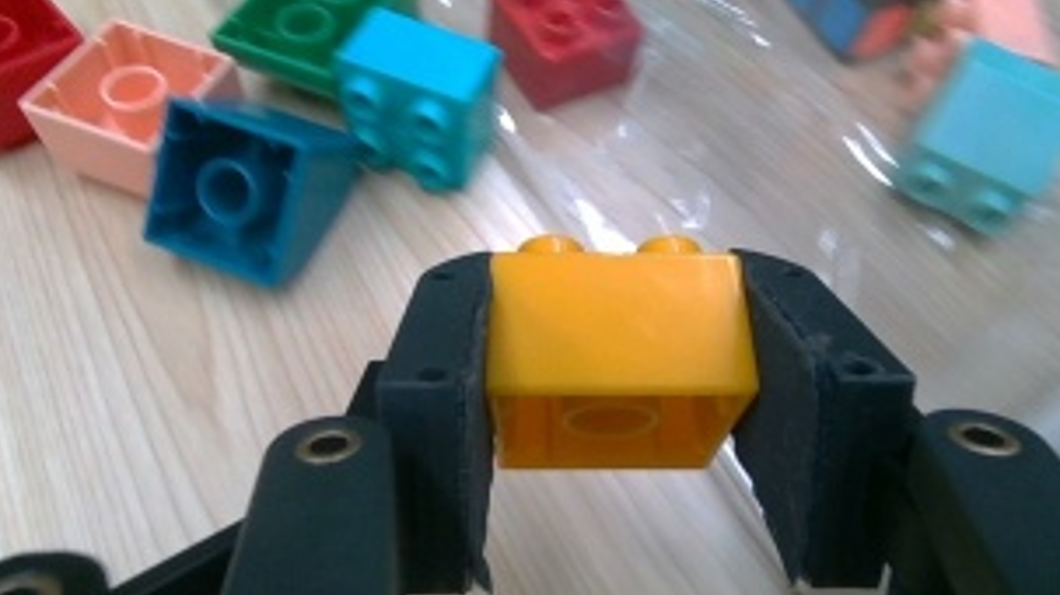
(1) If something moved straight from the lens to each object at the same pace, which trip, to the pale blue brick located at x=991, y=127 or the orange brick located at x=620, y=355, would be quicker?
Solution: the orange brick
(2) To slide the green brick located at x=316, y=19 away from the pale blue brick located at x=991, y=127, which way do I push it, right or left, from the camera's view?
Solution: left
(3) If this photo were cropped to just its left half, would most of the green brick located at x=316, y=19 survive the crop?
Solution: yes
(4) A cursor meant for the pale blue brick located at x=991, y=127 was placed on the orange brick located at x=620, y=355 by mistake. Which direction, as seen in this photo, corrects it: right or left?
Solution: right
(5) If a vertical line is drawn on the image halfway between the orange brick located at x=620, y=355 and the dark blue brick located at x=239, y=190, is the dark blue brick located at x=239, y=190 to its right or left?
Solution: left
(6) Sorting objects by depth in ascending order, with depth measured from the camera, which comes last, the orange brick located at x=620, y=355 or the dark blue brick located at x=239, y=190?
Solution: the dark blue brick
